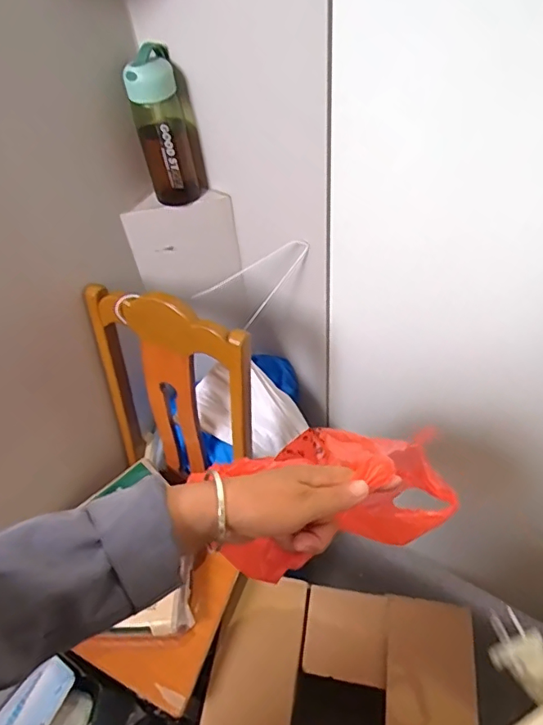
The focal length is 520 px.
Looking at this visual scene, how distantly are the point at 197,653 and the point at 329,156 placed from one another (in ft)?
2.686

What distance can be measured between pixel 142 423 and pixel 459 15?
2.714 ft

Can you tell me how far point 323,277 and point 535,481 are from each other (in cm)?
59.4

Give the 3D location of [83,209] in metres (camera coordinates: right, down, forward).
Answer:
(-0.263, -0.215, 0.729)

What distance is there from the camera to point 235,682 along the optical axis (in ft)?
3.044

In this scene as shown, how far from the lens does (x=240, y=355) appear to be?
0.702 meters

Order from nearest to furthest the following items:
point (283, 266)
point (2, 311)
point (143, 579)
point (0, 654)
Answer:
point (0, 654)
point (143, 579)
point (2, 311)
point (283, 266)

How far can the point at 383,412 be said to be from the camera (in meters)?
1.041

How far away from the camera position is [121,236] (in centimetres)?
82.9

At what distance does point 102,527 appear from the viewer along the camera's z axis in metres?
0.353

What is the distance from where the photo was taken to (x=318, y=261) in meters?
0.775

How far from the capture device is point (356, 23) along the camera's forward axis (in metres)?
0.535

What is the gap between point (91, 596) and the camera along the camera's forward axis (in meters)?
0.348

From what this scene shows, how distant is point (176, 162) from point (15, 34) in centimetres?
24.0

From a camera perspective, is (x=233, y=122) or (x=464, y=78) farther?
(x=233, y=122)

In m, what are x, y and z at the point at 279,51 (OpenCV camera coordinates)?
(0.010, -0.400, 0.670)

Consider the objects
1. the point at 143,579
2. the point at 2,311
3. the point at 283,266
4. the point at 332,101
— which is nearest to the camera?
the point at 143,579

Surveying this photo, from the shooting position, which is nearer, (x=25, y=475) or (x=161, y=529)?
(x=161, y=529)

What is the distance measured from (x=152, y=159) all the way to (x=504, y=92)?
0.459m

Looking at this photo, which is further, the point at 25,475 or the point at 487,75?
the point at 25,475

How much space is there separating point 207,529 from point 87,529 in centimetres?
8.4

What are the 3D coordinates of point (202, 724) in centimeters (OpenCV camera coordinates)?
(-11.7, 61.3, 88.0)

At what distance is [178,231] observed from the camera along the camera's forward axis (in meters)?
0.831
